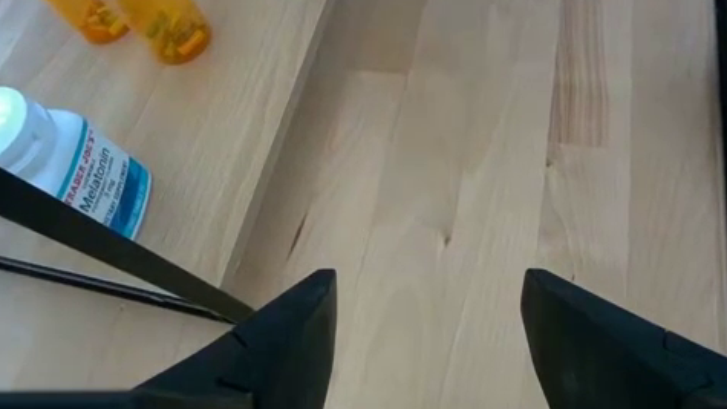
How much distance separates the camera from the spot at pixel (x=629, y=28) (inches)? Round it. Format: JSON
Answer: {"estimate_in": 13}
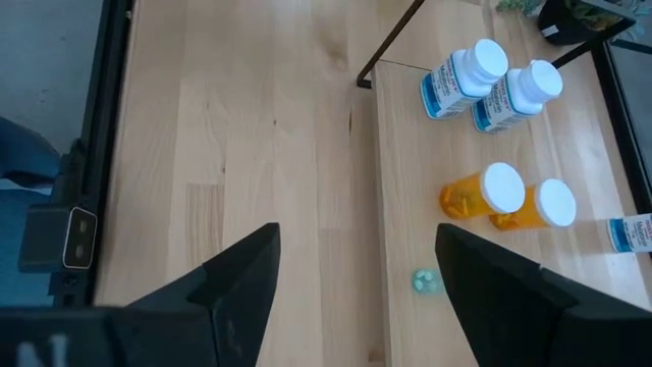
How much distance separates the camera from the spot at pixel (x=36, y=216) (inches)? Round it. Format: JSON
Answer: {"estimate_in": 9}
